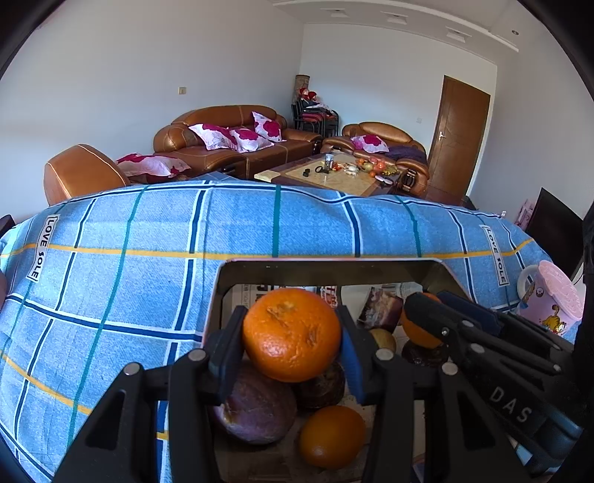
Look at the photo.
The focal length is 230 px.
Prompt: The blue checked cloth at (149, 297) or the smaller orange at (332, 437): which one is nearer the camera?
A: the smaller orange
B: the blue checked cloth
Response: A

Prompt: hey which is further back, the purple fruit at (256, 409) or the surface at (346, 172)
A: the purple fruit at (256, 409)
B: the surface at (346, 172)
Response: B

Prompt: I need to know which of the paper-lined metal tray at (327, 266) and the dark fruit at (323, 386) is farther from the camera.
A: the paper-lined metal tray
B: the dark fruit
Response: A

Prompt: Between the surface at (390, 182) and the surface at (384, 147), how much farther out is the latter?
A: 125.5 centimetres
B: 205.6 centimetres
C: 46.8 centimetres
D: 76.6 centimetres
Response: A

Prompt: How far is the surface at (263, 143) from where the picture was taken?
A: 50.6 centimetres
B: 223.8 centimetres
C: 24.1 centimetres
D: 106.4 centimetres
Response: B

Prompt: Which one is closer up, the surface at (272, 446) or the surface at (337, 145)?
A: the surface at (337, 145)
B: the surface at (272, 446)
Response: B

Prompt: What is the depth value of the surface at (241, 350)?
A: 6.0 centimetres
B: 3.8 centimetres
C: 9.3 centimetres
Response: C

